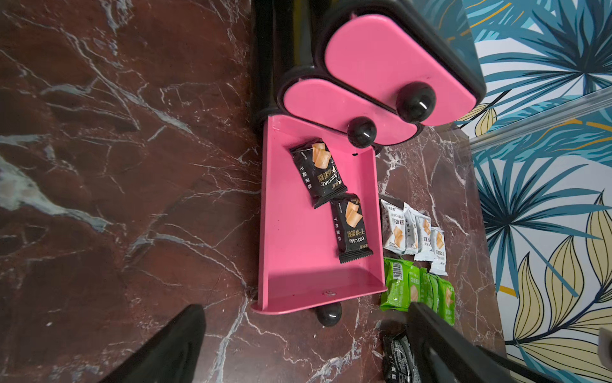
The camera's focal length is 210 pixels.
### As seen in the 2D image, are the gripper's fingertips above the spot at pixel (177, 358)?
Yes

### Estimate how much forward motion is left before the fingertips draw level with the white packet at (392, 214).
24.1 cm

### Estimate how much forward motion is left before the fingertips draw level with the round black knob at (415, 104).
12.2 cm

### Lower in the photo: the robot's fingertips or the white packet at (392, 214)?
The robot's fingertips

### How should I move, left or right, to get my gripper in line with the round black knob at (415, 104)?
Right

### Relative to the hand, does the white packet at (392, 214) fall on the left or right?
Right

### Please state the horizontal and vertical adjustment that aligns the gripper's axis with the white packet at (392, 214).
Right: 14.6 cm, down: 10.8 cm

